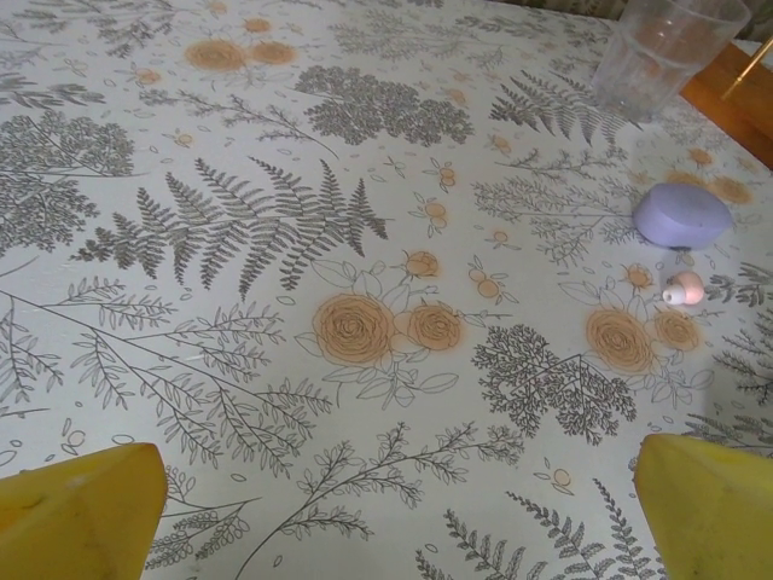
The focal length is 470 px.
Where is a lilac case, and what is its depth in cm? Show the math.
Pixel: (678, 216)
Endpoints: (681, 246), (684, 183)
Size in the image = sqrt((684 - 681)^2 + (246 - 183)^2) = 63 px
Physical size ≈ 4.3 cm
Distance = focal length * physical size / size in the image = 470 * 4.3 / 63 = 32.1 cm
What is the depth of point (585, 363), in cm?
24.7
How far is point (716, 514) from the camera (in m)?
0.07
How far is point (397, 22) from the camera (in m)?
0.42
